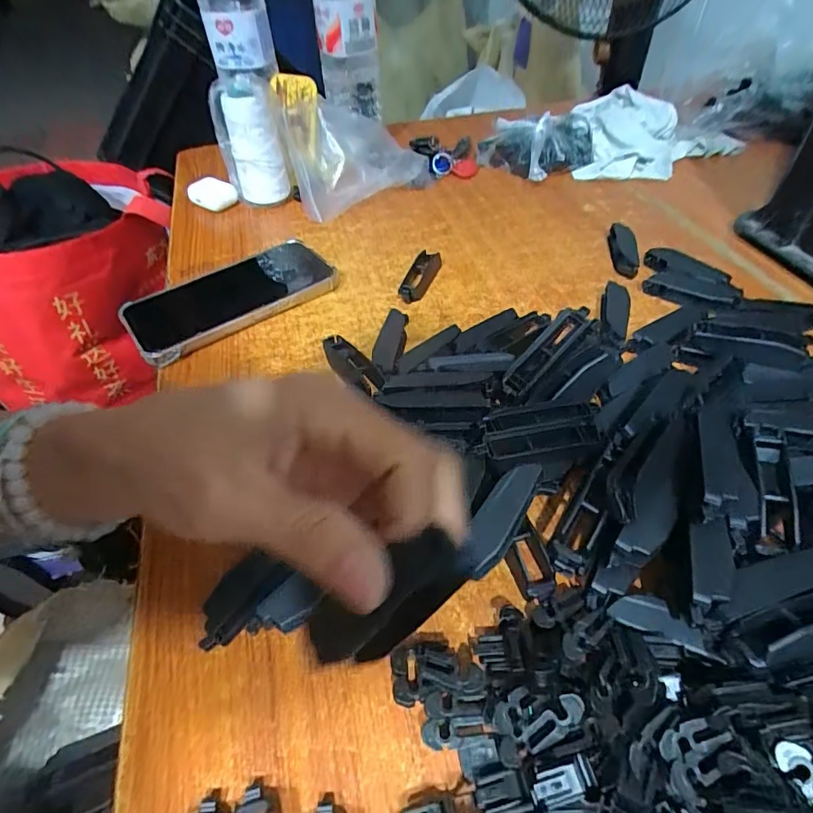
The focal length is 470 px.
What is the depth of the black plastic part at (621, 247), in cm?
43.6
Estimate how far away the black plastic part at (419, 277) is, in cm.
41.2
